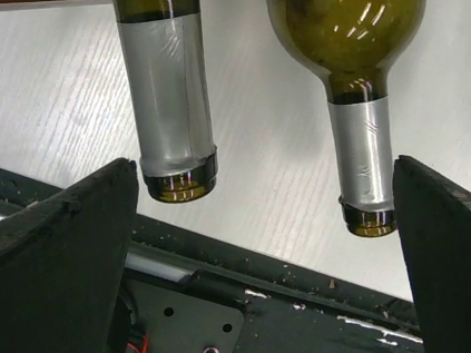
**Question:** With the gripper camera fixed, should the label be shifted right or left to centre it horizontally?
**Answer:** Right

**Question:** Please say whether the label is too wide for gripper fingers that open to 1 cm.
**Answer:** Yep

